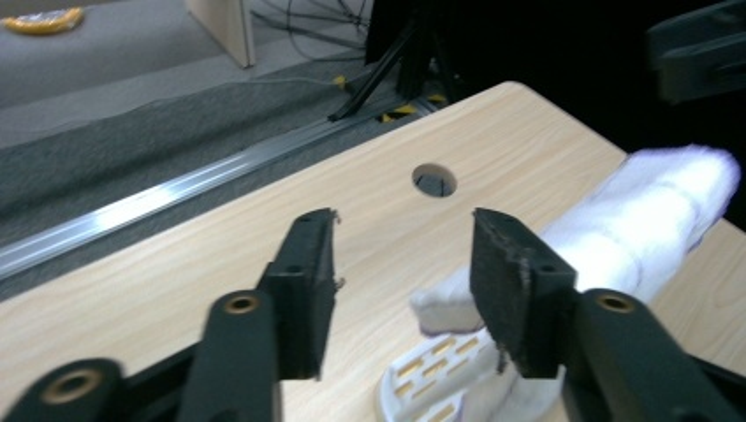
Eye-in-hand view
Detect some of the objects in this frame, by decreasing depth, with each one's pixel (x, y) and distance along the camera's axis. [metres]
yellow tape roll: [41, 23], 1.444 m
black tripod: [419, 41], 1.337 m
wooden board: [405, 199], 0.385 m
white towel: [634, 232], 0.123 m

